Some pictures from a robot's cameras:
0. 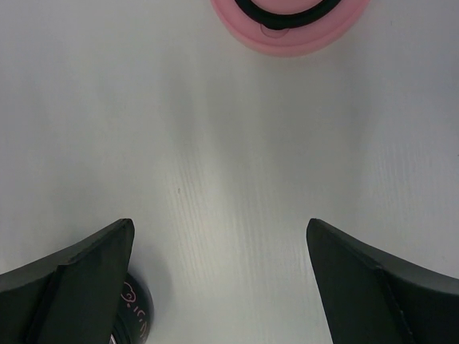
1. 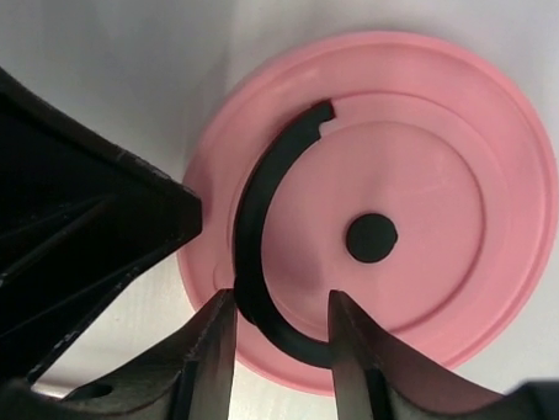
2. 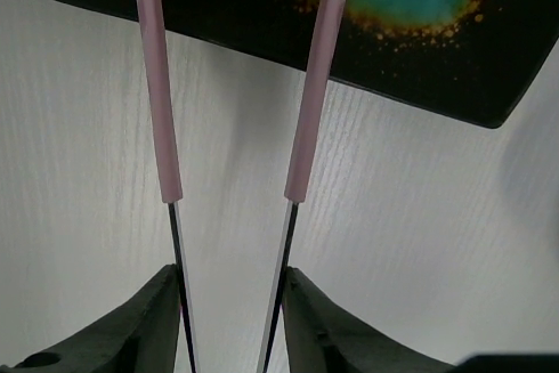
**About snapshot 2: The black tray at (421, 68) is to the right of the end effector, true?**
yep

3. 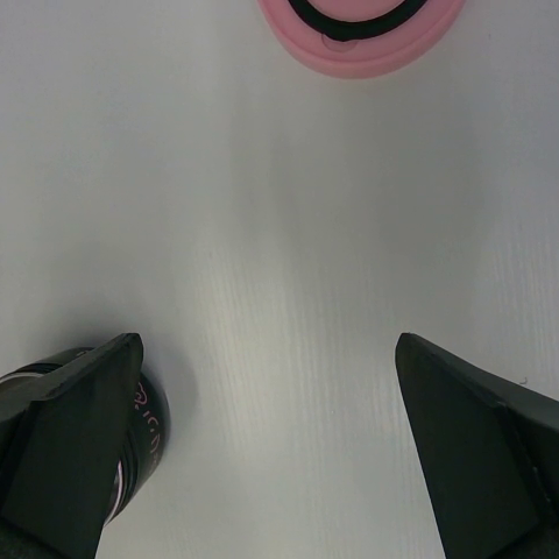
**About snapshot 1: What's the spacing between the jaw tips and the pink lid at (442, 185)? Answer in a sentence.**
The Euclidean distance from the gripper fingertips to the pink lid at (442, 185) is 64 mm.

